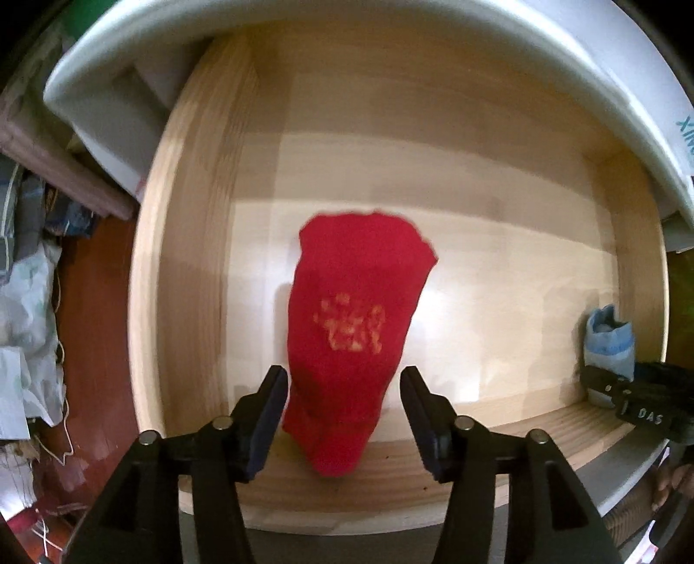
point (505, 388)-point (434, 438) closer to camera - Point (434, 438)
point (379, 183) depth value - 18.7 cm
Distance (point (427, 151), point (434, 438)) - 20.9 cm
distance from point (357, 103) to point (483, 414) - 28.5 cm
